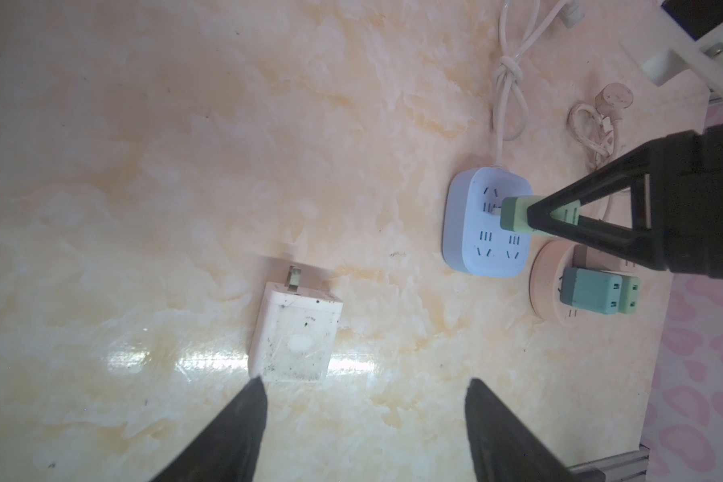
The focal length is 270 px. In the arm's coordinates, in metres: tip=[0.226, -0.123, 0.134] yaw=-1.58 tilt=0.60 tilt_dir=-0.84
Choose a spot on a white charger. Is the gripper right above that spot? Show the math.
White charger: pixel (297, 329)
Where the gripper would land: (293, 312)
Error right in the picture ≈ 0.002 m
Error up in the picture ≈ -0.012 m
Picture right, in the arm's axes = (cos(yaw), sin(yaw)) = (cos(-1.58), sin(-1.58)) = (-0.009, -1.000)
Picture up, in the arm's axes = (-sin(yaw), cos(yaw)) = (1.000, -0.009)
Move = error right × picture right + error up × picture up = 0.002 × (-0.009, -1.000) + (-0.012) × (1.000, -0.009) = (-0.012, -0.002) m
New position = tip + move = (0.226, -0.123) + (-0.012, -0.002) = (0.214, -0.125) m
Length of the move = √((-0.012)² + (-0.002)²) = 0.012 m
Lined up (within 0.02 m)? 0.012 < 0.02, so yes
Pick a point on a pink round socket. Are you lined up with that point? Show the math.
Pink round socket: pixel (545, 271)
Where the gripper would land: (293, 312)
Error right in the picture ≈ 0.304 m
Error up in the picture ≈ 0.000 m
Picture right, in the arm's axes = (cos(yaw), sin(yaw)) = (cos(-1.58), sin(-1.58)) = (-0.009, -1.000)
Picture up, in the arm's axes = (-sin(yaw), cos(yaw)) = (1.000, -0.009)
Move = error right × picture right + error up × picture up = 0.304 × (-0.009, -1.000) + 0.000 × (1.000, -0.009) = (-0.003, -0.304) m
New position = tip + move = (0.226, -0.123) + (-0.003, -0.304) = (0.223, -0.427) m
Length of the move = √((-0.003)² + (-0.304)²) = 0.304 m
Lined up (within 0.02 m)? 0.304 ≥ 0.02, so no
